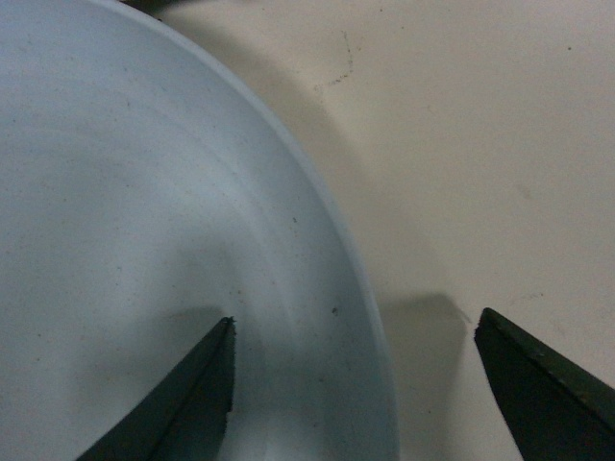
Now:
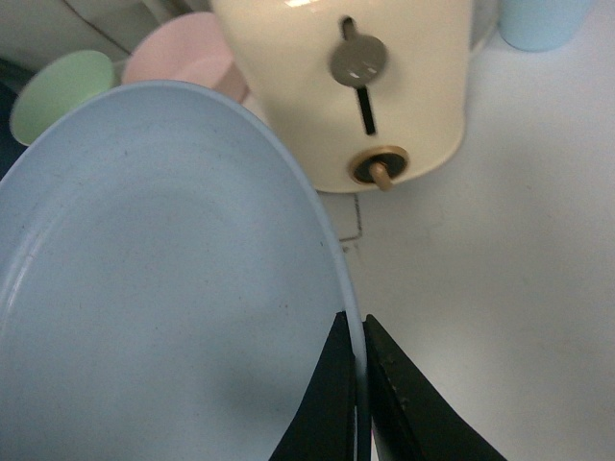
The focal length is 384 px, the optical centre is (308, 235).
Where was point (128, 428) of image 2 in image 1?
out of view
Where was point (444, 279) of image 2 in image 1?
[359, 204]
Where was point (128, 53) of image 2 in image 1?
out of view
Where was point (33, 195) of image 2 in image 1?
out of view
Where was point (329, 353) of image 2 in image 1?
on the gripper
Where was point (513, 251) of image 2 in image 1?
[493, 136]
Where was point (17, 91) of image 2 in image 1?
out of view
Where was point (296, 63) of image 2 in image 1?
out of view
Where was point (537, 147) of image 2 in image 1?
out of view
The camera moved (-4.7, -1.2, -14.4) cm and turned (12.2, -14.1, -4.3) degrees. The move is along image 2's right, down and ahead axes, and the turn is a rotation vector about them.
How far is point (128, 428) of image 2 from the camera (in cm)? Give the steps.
In image 1: out of view, so can't triangulate
Depth by eye ≈ 14.1 cm
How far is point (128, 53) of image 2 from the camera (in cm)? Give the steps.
In image 1: out of view, so can't triangulate
Depth by eye ≈ 43.2 cm
